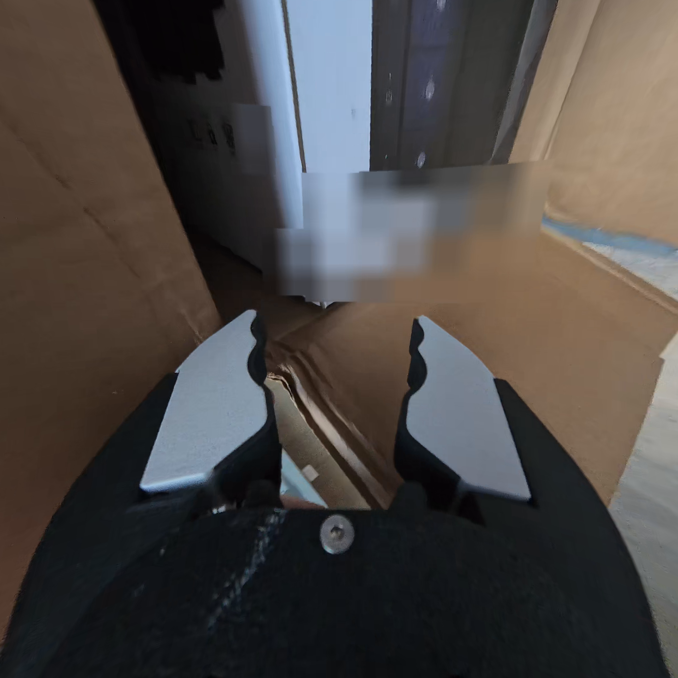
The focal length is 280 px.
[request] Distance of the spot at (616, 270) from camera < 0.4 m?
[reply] yep
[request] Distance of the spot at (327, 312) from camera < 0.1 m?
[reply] nope
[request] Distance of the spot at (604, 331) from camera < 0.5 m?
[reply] yep
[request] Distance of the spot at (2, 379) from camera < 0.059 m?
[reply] nope
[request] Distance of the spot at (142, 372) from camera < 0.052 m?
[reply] nope
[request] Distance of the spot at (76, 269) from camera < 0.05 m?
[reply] nope
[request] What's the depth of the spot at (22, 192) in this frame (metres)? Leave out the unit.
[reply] 0.064
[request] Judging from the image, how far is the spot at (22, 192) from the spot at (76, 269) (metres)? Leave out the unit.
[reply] 0.020
